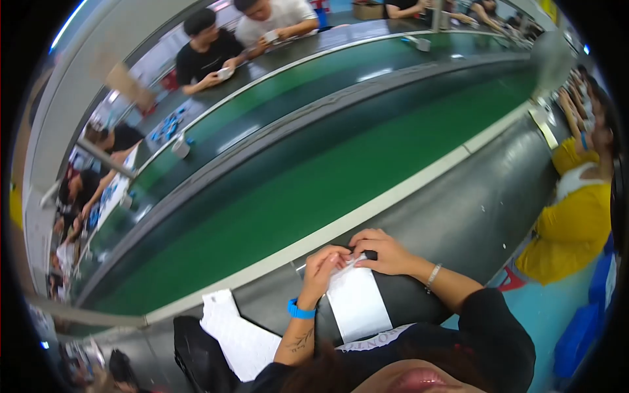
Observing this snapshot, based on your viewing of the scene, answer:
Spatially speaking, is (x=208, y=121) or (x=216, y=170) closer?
(x=216, y=170)

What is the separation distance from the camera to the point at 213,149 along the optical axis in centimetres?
68.9

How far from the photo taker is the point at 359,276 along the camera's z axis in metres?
0.391

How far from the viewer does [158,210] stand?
56.1 centimetres

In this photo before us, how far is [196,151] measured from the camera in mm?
683

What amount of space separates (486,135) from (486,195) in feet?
0.690

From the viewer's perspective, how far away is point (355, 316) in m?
0.365

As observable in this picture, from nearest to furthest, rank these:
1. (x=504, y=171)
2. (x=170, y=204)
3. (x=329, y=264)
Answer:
(x=329, y=264)
(x=504, y=171)
(x=170, y=204)

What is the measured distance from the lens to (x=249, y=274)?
0.432 meters

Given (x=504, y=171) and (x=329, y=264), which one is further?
(x=504, y=171)

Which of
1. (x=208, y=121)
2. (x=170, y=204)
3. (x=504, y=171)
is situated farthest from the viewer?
(x=208, y=121)

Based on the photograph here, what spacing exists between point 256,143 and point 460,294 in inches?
25.34

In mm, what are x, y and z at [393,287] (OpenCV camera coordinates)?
(152, 170, 365)

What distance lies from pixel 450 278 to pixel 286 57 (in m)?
1.352

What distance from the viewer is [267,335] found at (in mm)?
371

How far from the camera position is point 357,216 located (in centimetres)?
43.6

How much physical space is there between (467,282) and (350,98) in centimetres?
59.1

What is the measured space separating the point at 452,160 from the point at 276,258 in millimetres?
493

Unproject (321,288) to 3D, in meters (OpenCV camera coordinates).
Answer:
(0.005, 0.152, 0.338)

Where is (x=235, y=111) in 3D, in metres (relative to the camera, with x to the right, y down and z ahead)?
(-0.336, -0.374, 0.703)

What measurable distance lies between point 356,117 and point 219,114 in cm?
55.5

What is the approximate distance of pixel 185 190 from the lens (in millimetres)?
575

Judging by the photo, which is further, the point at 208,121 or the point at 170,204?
the point at 208,121
